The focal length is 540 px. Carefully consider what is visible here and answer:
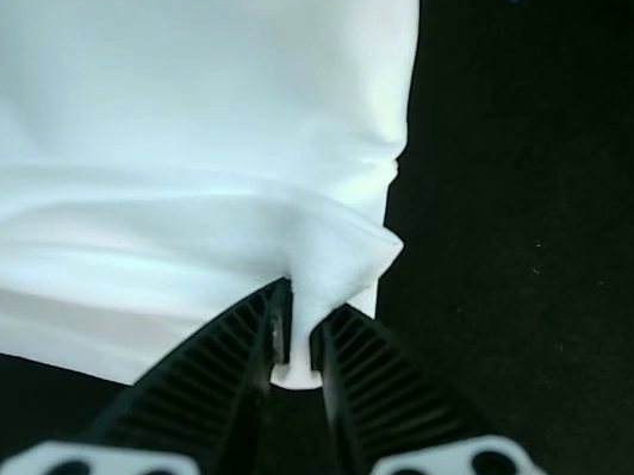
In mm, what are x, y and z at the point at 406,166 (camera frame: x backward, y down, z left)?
(-155, -21, -26)

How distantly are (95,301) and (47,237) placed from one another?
2.3 cm

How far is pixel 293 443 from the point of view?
0.661 ft

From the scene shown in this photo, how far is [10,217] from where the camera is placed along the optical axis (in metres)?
0.157

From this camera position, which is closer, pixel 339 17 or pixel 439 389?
pixel 439 389

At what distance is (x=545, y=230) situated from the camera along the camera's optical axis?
162 millimetres

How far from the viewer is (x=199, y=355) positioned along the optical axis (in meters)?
0.106

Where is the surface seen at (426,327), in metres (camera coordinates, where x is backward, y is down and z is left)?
(-0.178, 0.030, -0.036)

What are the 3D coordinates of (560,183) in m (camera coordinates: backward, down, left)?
(-0.155, -0.016, -0.072)

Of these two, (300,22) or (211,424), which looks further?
(300,22)

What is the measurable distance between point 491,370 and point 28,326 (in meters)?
0.150

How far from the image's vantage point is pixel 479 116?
149 mm

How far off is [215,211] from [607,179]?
11.4cm

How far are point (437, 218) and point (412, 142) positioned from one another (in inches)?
1.00

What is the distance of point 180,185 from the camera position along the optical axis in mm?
152

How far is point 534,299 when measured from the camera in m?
0.172

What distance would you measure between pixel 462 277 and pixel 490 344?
2.7cm

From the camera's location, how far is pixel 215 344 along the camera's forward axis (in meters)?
0.110

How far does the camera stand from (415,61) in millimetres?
143

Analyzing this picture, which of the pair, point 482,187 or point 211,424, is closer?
point 211,424

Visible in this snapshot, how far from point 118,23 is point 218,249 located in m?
0.066
